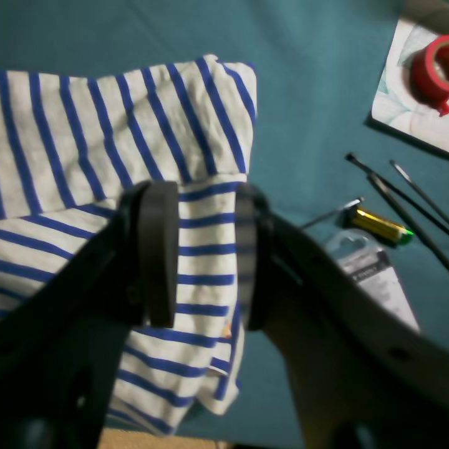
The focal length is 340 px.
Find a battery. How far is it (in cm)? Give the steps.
Pixel: (365, 219)
Edge pixels: (350, 213), (410, 240)
Apparent span = √((410 - 350)² + (240 - 213)²) = 66 px
True span ≈ 5.1 cm
Distance = focal length × true span / apparent span = 340 × 5.1 / 66 = 26.3 cm
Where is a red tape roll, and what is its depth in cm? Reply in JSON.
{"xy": [444, 61], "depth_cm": 28.1}
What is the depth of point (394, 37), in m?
0.282
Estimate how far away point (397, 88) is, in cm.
27.9
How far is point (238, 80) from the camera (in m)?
0.211
